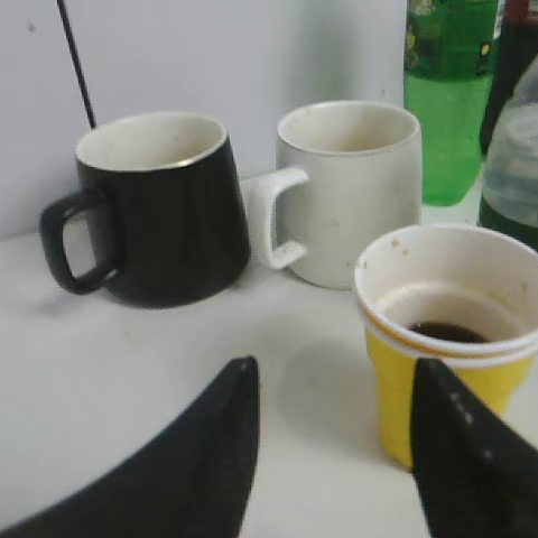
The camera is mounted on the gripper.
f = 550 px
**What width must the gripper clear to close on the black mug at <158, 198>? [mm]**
104

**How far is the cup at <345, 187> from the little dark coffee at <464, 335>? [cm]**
10.3

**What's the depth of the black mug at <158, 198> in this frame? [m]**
0.277

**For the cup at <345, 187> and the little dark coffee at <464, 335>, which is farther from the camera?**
cup

